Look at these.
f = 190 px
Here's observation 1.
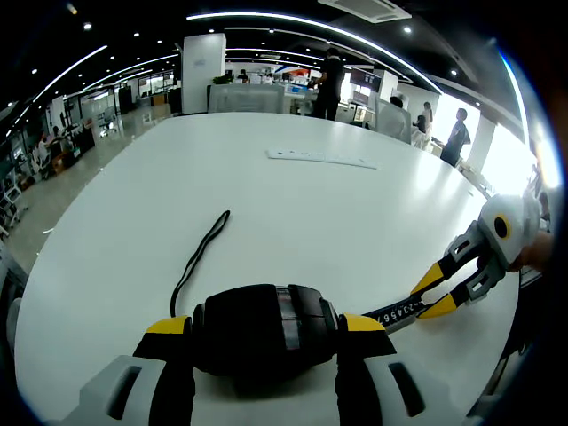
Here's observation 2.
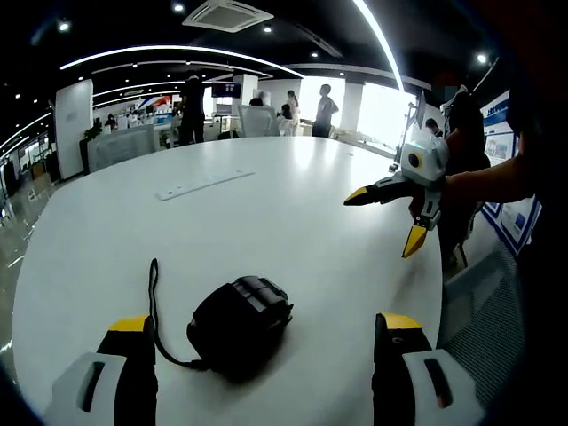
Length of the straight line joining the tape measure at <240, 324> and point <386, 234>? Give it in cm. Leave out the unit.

35.4

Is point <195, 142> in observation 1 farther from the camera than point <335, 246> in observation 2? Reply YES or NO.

YES

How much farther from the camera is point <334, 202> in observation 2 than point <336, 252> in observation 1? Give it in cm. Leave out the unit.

22.6

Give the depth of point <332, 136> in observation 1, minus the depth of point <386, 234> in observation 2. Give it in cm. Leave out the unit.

23.9

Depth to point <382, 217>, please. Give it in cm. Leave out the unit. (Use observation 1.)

27.2

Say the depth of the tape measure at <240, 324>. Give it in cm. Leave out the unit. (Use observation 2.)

10.9

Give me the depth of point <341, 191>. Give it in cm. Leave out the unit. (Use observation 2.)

50.9

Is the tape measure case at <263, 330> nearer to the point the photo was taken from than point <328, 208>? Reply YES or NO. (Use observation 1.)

YES

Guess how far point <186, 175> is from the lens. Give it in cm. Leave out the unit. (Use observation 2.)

50.7

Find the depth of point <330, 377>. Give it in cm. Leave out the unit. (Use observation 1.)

11.3

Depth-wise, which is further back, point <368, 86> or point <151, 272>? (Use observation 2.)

point <368, 86>

